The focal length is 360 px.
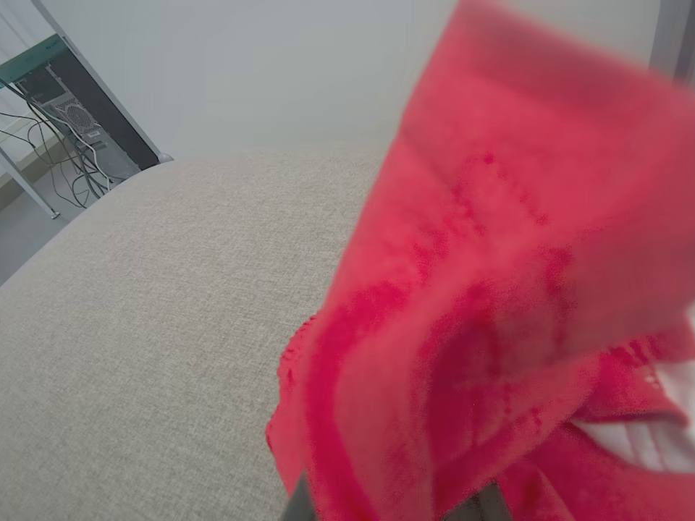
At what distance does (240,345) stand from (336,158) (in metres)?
0.190

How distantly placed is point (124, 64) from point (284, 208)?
2.190 ft

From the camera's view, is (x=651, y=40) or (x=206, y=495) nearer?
(x=206, y=495)

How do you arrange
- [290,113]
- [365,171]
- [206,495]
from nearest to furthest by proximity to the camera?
[206,495] → [365,171] → [290,113]

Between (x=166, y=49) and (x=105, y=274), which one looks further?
(x=166, y=49)

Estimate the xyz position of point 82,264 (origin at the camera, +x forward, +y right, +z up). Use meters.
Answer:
(0.362, -0.247, -0.005)

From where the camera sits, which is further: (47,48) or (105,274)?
(47,48)

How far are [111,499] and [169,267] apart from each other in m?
0.166

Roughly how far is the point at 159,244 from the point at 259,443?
23.4 cm

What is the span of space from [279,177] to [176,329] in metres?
0.161

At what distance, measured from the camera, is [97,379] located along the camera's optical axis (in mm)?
224

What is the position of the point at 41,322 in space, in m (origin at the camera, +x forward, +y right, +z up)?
(0.312, -0.249, -0.051)

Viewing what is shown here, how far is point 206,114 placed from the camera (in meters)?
0.754

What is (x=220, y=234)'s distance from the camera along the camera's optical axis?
29.3cm

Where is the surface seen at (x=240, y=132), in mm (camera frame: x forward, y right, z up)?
(753, -208, 251)

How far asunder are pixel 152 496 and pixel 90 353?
13.8 centimetres

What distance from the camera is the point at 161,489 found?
0.485 ft

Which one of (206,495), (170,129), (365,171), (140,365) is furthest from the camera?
(170,129)

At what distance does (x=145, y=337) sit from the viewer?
0.232 metres

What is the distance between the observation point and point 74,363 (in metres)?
0.249

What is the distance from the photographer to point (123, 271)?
31.5 centimetres

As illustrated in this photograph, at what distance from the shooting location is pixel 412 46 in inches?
19.66

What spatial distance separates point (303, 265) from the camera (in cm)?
21.5
